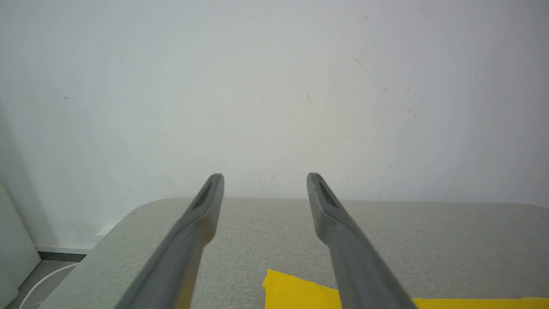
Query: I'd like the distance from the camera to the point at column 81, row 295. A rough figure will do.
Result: ~27cm.
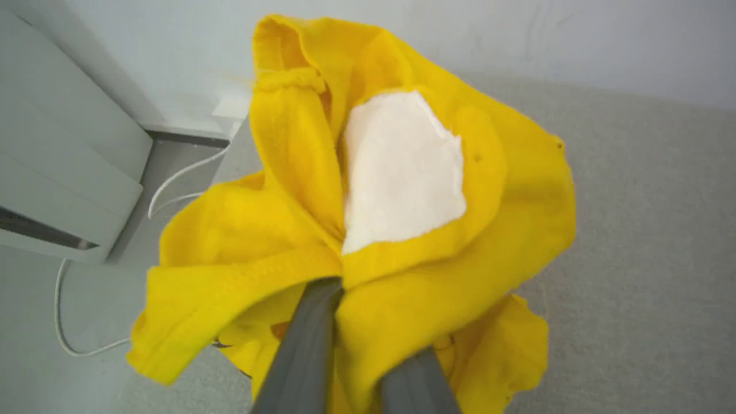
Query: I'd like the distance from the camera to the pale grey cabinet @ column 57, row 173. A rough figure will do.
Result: ~51cm.
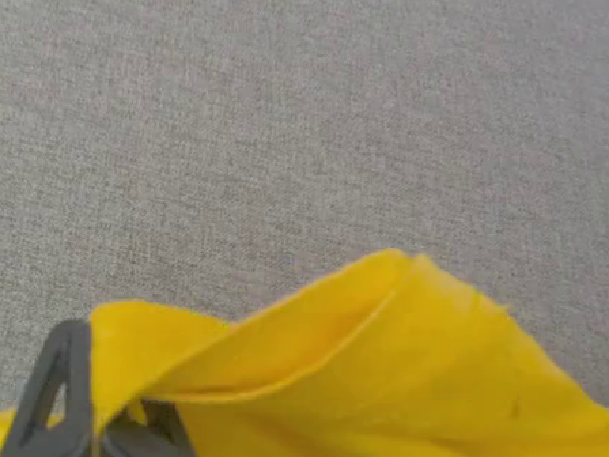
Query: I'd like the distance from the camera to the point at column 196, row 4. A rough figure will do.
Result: ~24cm.
